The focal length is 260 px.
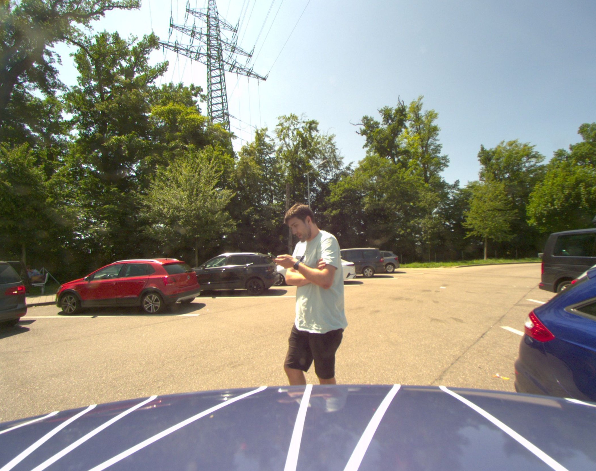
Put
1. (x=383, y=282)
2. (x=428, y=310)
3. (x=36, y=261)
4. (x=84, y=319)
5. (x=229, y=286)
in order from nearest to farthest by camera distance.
(x=428, y=310)
(x=84, y=319)
(x=229, y=286)
(x=383, y=282)
(x=36, y=261)

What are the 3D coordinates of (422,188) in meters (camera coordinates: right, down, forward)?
(14.30, -5.30, 29.45)

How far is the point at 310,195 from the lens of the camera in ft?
101

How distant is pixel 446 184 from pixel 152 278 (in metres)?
36.9

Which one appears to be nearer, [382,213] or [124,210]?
[124,210]

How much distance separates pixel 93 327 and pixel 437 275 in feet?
52.9

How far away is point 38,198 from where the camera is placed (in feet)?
41.3

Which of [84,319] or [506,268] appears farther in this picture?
[506,268]

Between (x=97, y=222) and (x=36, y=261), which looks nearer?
(x=36, y=261)

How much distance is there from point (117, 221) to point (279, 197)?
15221mm

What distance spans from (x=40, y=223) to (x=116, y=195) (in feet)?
30.8

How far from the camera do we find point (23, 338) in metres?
5.76

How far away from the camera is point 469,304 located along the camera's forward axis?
7221 mm

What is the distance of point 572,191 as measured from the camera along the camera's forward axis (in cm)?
2300

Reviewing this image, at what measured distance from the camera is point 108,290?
7.10m

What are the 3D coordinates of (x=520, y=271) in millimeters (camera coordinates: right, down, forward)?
(14717, 2365, 16253)

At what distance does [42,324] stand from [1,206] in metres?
9.19

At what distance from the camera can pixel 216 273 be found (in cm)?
964

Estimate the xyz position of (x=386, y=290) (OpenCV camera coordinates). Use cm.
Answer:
(371, 227, 1044)

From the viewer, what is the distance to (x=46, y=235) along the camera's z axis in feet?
41.4

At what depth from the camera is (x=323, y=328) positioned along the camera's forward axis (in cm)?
178

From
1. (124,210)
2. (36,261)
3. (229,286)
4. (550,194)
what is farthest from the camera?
(550,194)

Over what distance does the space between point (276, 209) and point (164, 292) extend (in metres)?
19.1
